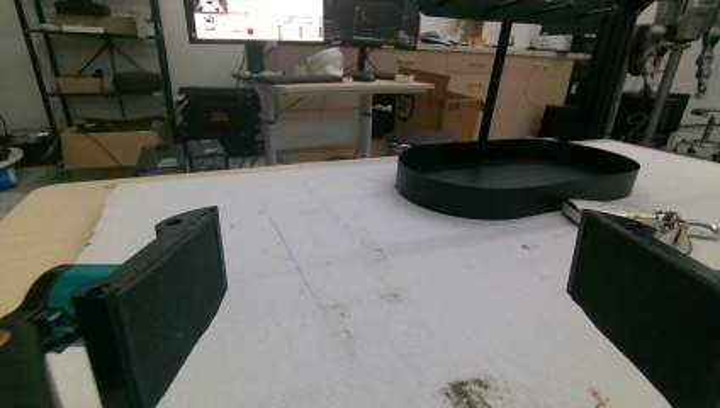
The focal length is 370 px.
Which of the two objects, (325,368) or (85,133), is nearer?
(325,368)

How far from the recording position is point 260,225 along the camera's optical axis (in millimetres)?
319

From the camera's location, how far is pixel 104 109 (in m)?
2.633

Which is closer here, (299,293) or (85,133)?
(299,293)

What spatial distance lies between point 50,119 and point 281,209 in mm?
2932

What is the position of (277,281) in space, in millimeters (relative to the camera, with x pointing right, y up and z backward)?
(-54, -50, -239)

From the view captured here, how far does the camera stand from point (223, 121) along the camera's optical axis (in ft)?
7.414

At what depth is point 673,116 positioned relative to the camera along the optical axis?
2965mm

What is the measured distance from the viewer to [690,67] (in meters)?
3.041

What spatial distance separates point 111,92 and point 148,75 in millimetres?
278

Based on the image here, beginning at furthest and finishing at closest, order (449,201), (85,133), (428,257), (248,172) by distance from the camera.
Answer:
(85,133), (248,172), (449,201), (428,257)

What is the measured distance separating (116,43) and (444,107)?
7.609 ft

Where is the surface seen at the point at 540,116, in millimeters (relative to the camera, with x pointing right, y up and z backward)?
(1495, 728, -3039)

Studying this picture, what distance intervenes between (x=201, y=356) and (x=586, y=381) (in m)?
0.182

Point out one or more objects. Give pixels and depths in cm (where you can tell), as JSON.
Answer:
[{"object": "tray", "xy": [517, 175], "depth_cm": 48.4}, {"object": "fob", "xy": [625, 211]}]

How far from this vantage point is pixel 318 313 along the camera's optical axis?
0.689 feet

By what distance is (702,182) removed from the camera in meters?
0.502

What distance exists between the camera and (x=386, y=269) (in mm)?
259
